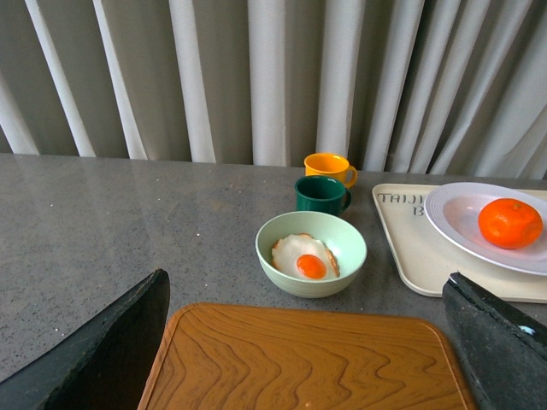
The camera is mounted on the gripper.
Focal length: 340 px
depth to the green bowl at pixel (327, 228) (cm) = 45.2
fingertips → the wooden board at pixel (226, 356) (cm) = 25.6
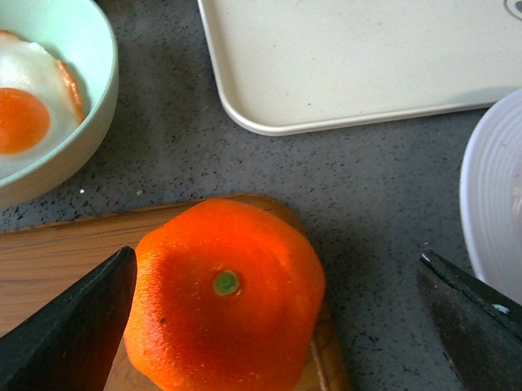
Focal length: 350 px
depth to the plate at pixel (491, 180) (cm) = 17.6
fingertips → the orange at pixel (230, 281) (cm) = 1.5
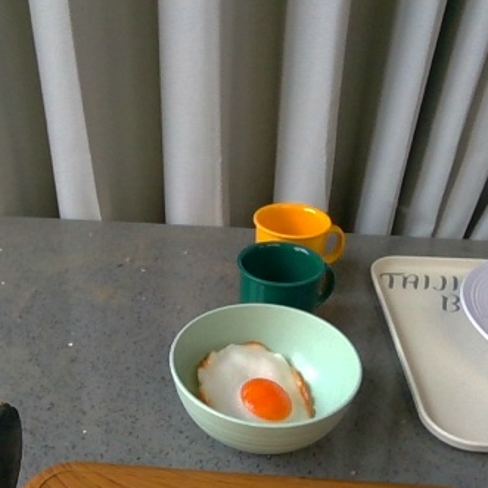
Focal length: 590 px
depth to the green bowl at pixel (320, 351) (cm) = 43.5
